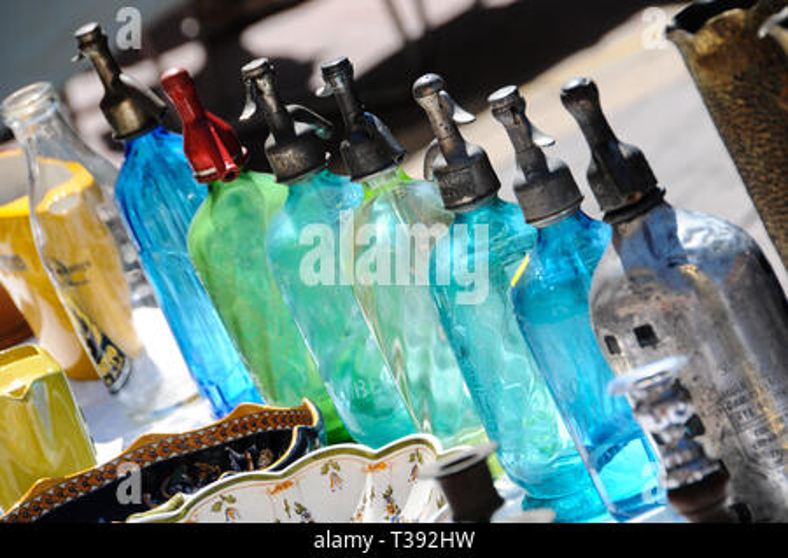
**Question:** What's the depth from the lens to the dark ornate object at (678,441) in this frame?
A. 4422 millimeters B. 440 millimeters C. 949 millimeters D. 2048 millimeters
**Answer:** C.

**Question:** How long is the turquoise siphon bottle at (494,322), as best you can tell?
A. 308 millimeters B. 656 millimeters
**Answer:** A.

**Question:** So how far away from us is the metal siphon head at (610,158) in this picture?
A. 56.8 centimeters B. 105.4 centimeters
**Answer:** B.

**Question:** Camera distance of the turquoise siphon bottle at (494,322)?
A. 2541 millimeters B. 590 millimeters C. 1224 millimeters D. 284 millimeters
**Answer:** C.

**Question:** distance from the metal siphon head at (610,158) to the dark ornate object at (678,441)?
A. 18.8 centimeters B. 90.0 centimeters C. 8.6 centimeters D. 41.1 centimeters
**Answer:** A.

